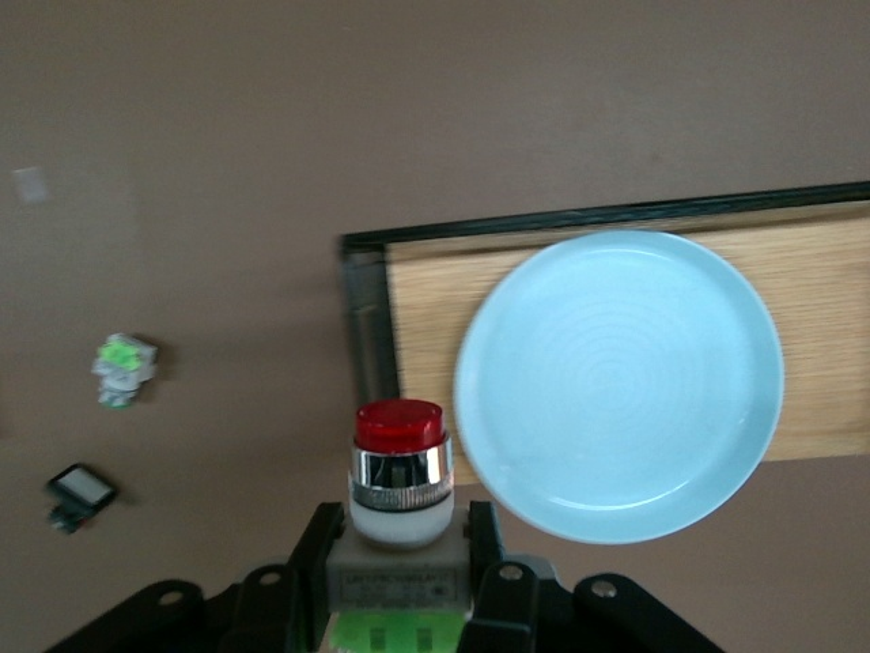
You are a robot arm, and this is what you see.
1. Please work out how wide the red button is. A rough figure will do.
2 cm
2. Please determine how far apart the light-blue plate at <620, 373> and the red button at <390, 425> are.
1. 22 cm 2. 45 cm 3. 92 cm
1. 22 cm
3. Give me the width of the light-blue plate, please.
1. 12 cm 2. 47 cm 3. 19 cm 4. 30 cm
3. 19 cm
4. For the red button and the light-blue plate, which is farther from the camera?
1. the light-blue plate 2. the red button
1. the light-blue plate
